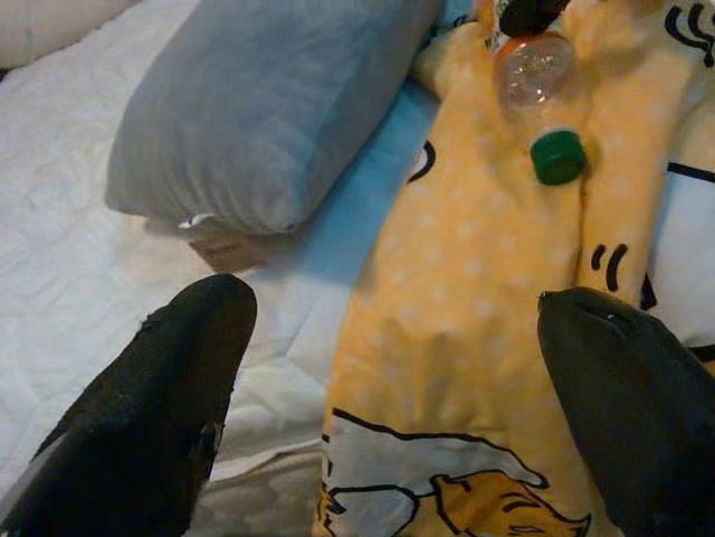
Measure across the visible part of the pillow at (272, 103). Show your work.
True span ≈ 15.4 cm
Endpoints: (166, 46), (359, 149)
Apparent span = √((359 − 166)² + (149 − 46)²) = 219 px
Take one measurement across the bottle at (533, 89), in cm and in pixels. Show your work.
True span ≈ 5.1 cm
Endpoints: (498, 98), (579, 78)
Apparent span = √((579 − 498)² + (98 − 78)²) = 83 px
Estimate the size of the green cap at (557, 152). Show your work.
True span ≈ 3.2 cm
Endpoints: (550, 132), (567, 182)
Apparent span = √((567 − 550)² + (182 − 132)²) = 53 px
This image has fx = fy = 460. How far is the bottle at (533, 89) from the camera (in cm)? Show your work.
Depth = focal length × true span ÷ apparent span = 460 × 5.1 ÷ 83 = 28.3 cm
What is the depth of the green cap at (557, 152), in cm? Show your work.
Depth = focal length × true span ÷ apparent span = 460 × 3.2 ÷ 53 = 27.8 cm
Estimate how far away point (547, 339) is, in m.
0.101
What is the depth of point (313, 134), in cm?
29.2
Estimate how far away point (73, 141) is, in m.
0.727
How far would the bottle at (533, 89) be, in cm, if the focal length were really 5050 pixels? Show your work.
Depth = focal length × true span ÷ apparent span = 5050 × 5.1 ÷ 83 = 310.3 cm
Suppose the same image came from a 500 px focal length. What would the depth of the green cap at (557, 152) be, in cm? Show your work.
Depth = focal length × true span ÷ apparent span = 500 × 3.2 ÷ 53 = 30.2 cm
